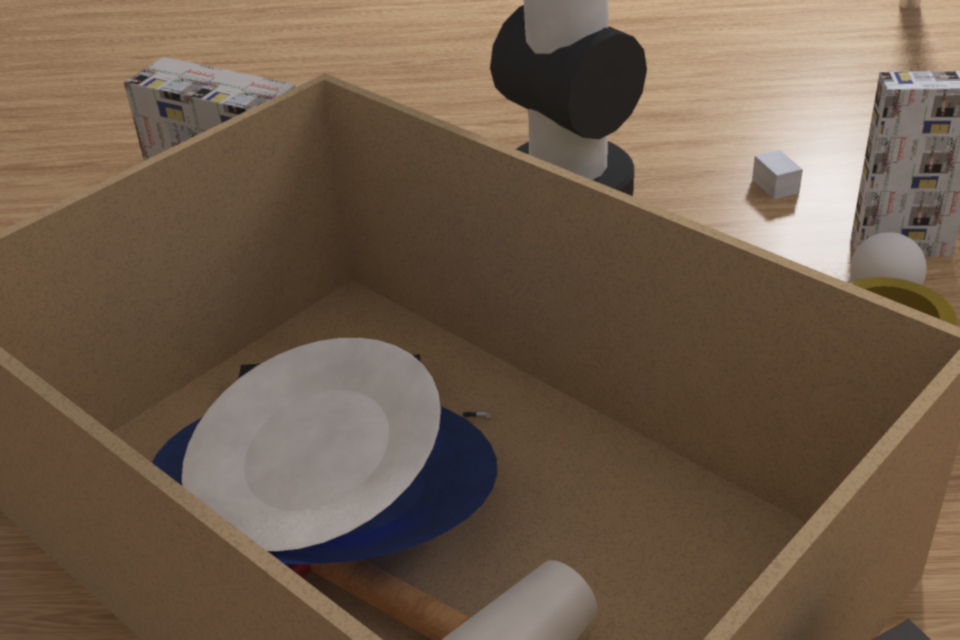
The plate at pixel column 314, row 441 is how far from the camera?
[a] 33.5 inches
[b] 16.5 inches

[a]

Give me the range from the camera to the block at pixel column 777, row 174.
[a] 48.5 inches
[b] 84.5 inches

[a]

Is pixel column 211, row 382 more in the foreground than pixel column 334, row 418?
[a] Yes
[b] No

[b]

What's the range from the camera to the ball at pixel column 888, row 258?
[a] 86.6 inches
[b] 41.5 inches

[b]

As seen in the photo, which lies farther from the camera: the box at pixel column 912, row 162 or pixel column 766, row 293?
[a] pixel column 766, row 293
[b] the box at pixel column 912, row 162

[b]

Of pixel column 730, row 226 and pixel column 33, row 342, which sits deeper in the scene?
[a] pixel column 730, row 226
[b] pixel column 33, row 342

[a]

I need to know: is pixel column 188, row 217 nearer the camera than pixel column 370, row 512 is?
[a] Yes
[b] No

[b]

